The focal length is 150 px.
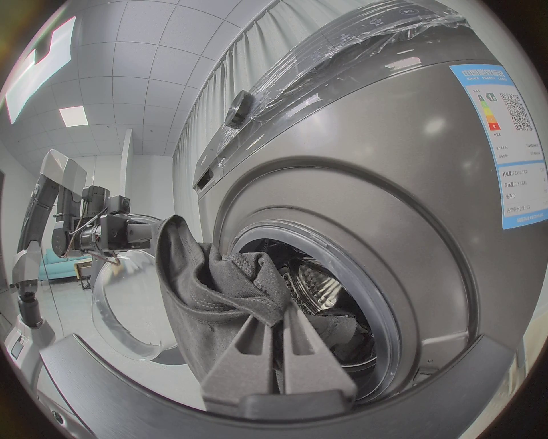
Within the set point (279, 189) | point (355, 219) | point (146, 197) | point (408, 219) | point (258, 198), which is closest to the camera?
point (408, 219)

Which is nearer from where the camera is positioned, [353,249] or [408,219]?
[408,219]

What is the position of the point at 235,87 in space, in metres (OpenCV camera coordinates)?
(-0.390, -1.304, 1.142)

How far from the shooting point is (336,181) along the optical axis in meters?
0.12

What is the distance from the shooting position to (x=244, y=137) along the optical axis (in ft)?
0.64

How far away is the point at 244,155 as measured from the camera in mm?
203

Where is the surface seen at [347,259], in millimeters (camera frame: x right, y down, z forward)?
(64, 36, 121)

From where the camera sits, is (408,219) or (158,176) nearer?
(408,219)

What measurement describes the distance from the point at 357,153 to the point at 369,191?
0.101 ft

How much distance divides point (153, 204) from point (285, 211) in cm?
437.5

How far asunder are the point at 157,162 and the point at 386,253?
16.296 feet

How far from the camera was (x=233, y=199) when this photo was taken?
0.26 m

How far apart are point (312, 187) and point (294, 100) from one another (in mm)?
92

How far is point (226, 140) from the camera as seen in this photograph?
232mm

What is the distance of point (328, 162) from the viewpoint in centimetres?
12.0

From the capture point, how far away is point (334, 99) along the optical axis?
0.10 metres

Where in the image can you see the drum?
(310, 286)

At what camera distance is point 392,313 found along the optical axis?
9.2 centimetres
